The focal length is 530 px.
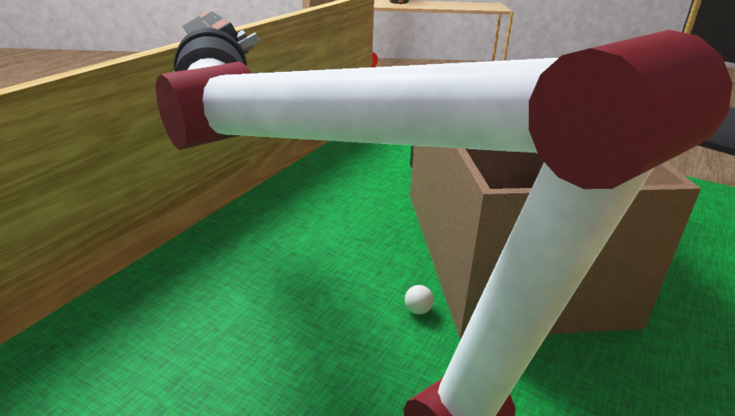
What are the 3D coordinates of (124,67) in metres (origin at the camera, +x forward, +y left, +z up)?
(0.768, 0.350, 0.203)

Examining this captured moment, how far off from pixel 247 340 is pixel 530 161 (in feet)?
2.02

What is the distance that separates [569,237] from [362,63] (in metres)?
1.15

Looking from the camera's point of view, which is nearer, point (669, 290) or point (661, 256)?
point (661, 256)

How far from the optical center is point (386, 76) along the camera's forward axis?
1.128ft

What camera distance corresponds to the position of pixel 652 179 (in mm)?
689

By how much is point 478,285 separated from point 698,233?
535mm

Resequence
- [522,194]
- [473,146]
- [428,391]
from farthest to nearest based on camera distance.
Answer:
[522,194] → [428,391] → [473,146]

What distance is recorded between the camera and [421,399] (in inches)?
17.99

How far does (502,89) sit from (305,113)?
0.15m

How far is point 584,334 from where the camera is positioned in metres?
0.72

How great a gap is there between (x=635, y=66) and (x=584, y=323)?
55.8 cm

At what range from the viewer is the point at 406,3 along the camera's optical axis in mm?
2010

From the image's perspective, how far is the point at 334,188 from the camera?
104.4 cm

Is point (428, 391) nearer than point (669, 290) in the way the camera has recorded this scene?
Yes

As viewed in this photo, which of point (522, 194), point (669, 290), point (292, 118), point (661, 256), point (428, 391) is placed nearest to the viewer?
point (292, 118)

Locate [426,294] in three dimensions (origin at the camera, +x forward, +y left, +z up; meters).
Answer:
(0.724, -0.081, -0.117)

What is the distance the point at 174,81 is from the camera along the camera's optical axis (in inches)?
17.77

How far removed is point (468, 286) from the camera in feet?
2.16

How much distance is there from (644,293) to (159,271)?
0.69 metres

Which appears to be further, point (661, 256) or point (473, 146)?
point (661, 256)

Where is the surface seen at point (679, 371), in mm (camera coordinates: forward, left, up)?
(668, -390, -205)

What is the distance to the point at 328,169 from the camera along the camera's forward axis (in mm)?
1114
